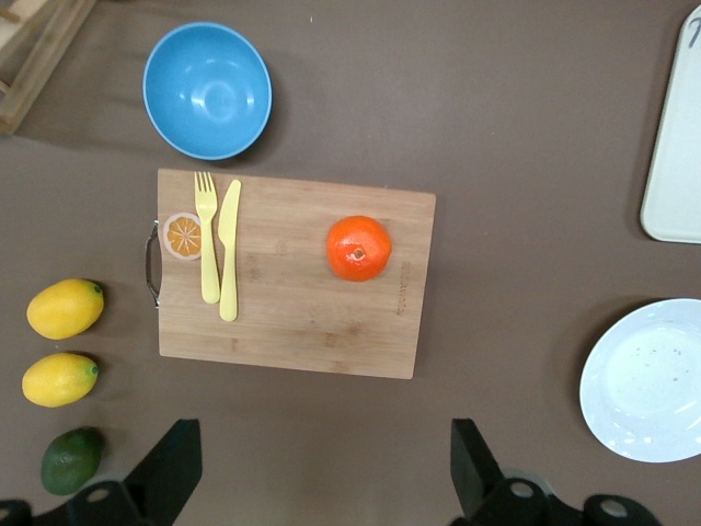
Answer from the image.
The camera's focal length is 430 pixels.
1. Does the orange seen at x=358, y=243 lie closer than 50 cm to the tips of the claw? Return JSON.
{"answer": true}
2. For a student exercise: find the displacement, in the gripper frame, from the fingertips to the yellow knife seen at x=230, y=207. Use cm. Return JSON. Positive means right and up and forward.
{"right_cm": -13.8, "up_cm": 10.3, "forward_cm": 35.1}
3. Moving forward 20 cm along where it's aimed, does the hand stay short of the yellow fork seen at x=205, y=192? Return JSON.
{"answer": true}
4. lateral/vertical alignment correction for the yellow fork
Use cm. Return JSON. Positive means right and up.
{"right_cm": -16.6, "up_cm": 12.1}
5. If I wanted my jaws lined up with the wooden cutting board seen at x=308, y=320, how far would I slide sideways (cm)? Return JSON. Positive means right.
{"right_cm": -4.8}
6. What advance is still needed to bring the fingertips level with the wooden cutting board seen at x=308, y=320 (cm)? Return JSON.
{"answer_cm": 37.0}
